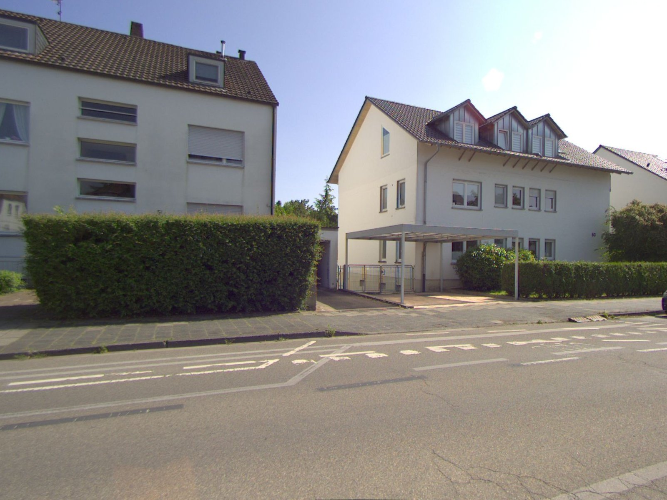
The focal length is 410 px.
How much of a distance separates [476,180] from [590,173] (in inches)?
345

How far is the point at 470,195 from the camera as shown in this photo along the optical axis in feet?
74.9

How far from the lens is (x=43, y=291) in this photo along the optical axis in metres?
9.17

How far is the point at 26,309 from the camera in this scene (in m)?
9.35

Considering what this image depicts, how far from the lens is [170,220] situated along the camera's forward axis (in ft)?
32.3

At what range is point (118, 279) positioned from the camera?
31.5 feet

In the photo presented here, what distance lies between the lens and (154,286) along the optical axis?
9924 mm

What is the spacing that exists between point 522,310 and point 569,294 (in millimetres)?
5318

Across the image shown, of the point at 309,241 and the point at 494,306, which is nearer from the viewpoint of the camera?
the point at 309,241

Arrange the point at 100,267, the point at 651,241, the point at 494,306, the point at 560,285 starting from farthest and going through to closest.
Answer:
the point at 651,241
the point at 560,285
the point at 494,306
the point at 100,267

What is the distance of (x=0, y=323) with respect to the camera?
310 inches

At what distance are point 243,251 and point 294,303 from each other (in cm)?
212

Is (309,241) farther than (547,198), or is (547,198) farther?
(547,198)

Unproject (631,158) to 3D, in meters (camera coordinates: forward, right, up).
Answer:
(29.61, 22.59, 6.64)

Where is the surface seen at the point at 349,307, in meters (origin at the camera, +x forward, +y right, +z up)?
(11.57, 0.46, -1.56)

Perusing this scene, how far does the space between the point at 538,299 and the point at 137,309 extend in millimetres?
12362

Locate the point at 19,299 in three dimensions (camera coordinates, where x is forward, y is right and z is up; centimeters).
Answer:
(1037, -745, -114)

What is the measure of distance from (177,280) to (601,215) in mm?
25348

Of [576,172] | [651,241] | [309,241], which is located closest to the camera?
[309,241]

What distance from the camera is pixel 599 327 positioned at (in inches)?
348

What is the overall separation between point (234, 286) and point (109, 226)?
301 centimetres

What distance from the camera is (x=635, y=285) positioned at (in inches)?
682

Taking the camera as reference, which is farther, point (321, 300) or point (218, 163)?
point (218, 163)
